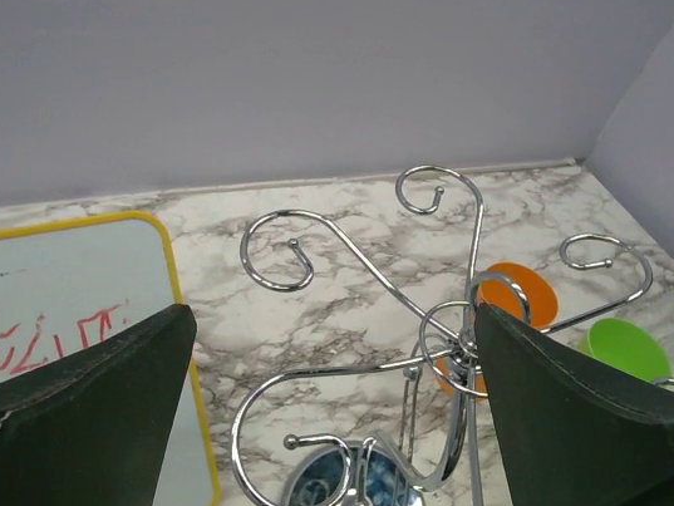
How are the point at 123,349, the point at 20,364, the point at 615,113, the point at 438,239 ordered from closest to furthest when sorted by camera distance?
the point at 123,349, the point at 20,364, the point at 438,239, the point at 615,113

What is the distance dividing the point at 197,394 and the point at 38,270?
0.157 m

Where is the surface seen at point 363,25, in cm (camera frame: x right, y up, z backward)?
(3.5, 29.9, -64.5)

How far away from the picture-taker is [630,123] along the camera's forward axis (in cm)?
91.9

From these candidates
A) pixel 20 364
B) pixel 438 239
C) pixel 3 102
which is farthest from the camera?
pixel 438 239

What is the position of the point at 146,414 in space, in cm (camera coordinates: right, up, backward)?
(-4.5, -3.8, -11.7)

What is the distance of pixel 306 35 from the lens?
2.073 feet

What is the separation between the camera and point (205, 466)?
42.9 centimetres

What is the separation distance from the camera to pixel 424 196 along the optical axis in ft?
2.739

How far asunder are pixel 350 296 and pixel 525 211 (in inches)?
15.33

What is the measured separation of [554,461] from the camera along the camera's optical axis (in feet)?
0.295

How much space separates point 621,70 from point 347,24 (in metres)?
0.555

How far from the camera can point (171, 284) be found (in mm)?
390

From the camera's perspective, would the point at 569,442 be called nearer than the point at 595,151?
Yes

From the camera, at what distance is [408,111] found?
780 millimetres

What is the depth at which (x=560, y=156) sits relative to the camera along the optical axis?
3.269 feet

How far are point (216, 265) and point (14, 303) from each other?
1.056 feet

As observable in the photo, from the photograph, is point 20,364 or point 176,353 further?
point 20,364

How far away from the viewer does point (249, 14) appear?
589mm

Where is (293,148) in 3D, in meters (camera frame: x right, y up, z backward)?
(-0.068, 0.161, -0.767)

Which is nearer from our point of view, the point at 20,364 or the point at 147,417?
the point at 147,417

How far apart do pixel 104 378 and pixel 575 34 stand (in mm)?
879

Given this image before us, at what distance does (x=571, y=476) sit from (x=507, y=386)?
0.035 metres
